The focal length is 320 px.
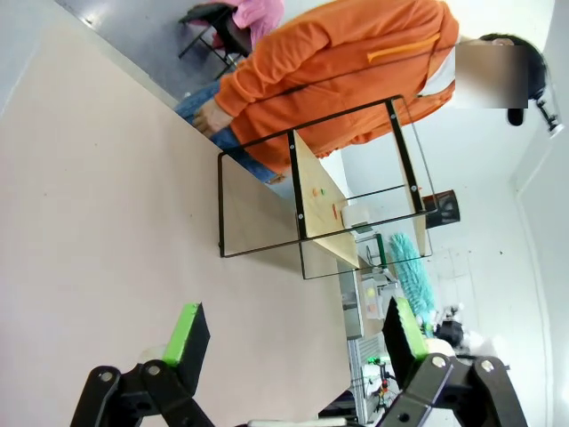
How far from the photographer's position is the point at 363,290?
2.510 m

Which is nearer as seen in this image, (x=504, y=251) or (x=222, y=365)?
(x=222, y=365)

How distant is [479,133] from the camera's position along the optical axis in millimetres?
2863

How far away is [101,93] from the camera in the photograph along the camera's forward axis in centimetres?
35.6

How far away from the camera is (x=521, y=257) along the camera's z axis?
323.2 cm

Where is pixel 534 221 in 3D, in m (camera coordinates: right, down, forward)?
(2.918, -0.094, 3.071)

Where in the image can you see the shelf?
(317,191)

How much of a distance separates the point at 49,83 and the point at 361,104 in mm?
588

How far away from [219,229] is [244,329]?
18.4cm

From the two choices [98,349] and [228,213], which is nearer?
[98,349]

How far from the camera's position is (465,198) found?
3774 mm

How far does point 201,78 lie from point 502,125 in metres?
2.950

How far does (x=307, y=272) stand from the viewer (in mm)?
943

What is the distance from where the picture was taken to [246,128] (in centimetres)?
70.5

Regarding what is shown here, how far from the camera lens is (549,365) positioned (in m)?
2.620

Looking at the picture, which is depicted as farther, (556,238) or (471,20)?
(556,238)

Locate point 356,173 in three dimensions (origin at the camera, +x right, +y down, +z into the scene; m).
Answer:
(0.742, -0.636, 3.561)

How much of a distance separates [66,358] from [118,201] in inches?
7.87
